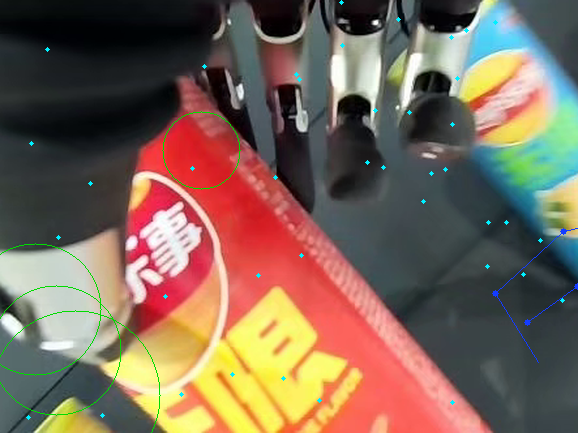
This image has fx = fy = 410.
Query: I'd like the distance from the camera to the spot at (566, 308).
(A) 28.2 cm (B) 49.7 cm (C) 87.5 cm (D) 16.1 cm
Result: (A)
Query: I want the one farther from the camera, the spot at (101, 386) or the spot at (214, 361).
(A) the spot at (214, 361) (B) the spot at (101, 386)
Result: (B)
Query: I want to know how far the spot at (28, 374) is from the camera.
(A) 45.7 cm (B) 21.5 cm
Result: (A)
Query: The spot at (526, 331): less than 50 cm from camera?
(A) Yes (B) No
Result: (A)
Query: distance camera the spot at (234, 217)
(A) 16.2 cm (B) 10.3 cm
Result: (B)
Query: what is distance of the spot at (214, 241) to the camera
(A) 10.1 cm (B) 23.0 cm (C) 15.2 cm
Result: (A)
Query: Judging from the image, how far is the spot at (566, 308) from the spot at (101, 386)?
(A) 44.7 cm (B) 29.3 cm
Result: (A)
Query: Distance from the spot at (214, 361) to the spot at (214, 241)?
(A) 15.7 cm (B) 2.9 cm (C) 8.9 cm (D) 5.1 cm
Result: (B)
